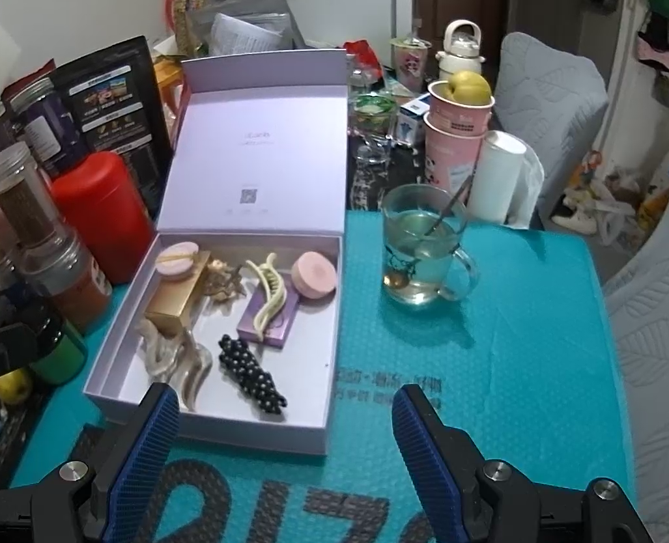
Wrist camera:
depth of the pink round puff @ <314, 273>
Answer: 42.5 cm.
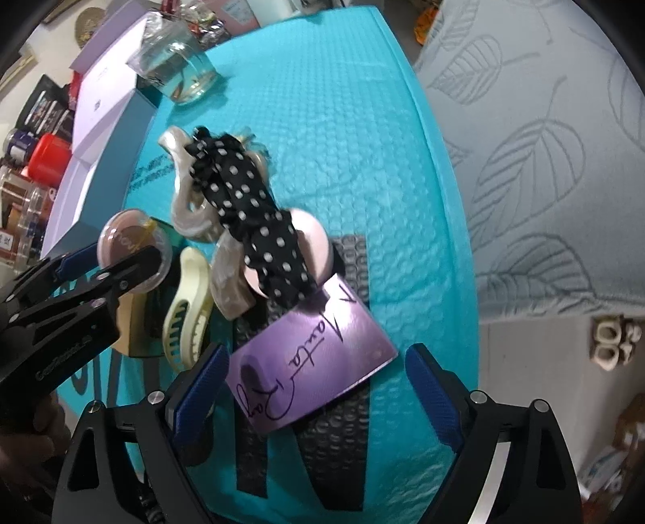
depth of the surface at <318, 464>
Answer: 11.2 cm.
